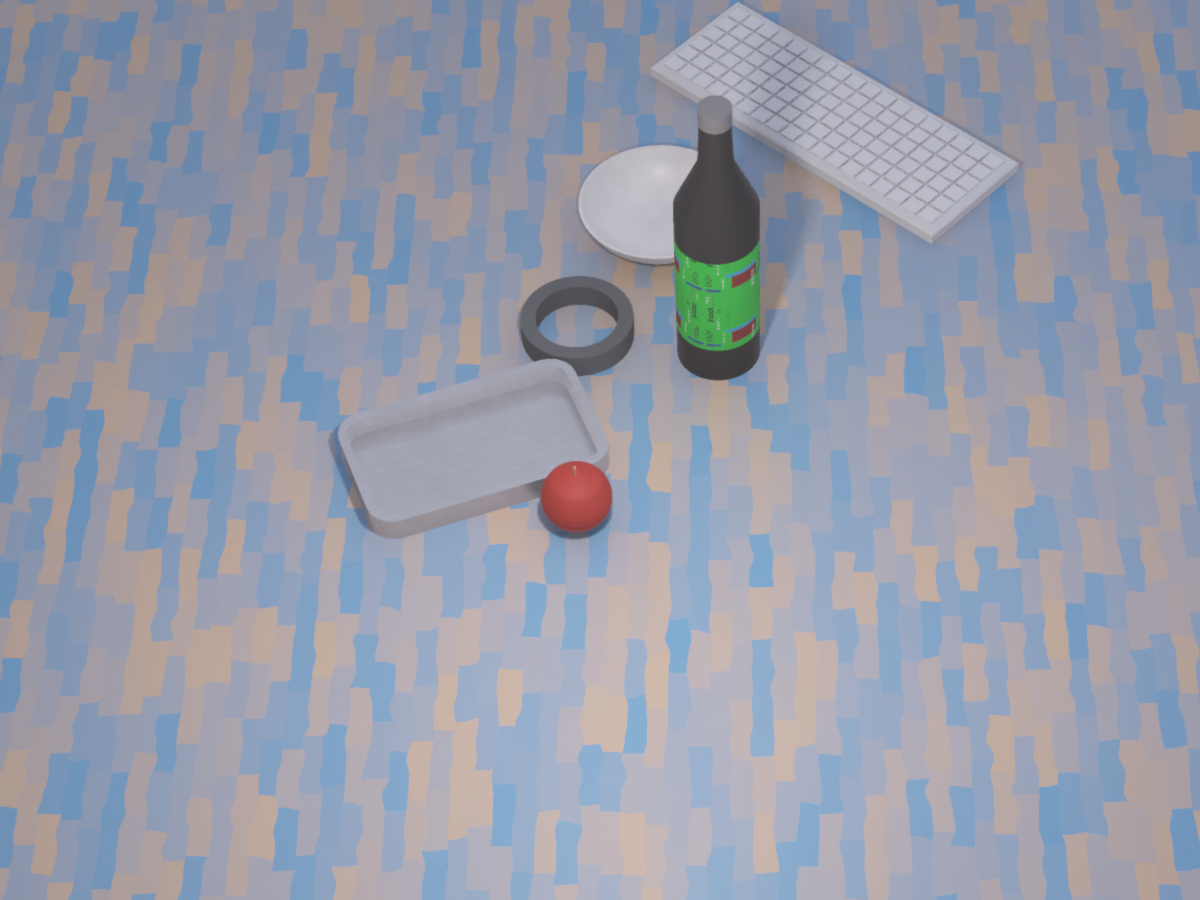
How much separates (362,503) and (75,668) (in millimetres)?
289

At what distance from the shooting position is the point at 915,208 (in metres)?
3.010

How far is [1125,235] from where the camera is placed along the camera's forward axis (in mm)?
2999

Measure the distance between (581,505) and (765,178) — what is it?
478 mm

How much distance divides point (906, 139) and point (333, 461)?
2.142 feet

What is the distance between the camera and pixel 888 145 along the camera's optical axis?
10.077 ft

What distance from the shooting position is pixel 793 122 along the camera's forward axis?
3093 millimetres

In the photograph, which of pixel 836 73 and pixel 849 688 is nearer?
pixel 849 688

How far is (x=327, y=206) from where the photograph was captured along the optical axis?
306.7cm

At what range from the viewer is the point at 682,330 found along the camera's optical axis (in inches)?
113.21

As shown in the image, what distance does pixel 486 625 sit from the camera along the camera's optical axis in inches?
107.27

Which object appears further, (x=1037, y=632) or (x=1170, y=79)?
(x=1170, y=79)

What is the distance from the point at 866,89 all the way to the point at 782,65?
0.090m

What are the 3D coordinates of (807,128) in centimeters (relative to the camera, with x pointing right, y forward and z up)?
(20.0, 308.7, 31.0)

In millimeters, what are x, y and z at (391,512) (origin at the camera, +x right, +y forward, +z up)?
(-183, 2807, -55)

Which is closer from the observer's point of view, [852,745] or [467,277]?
[852,745]

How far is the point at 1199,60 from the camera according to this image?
10.346 feet
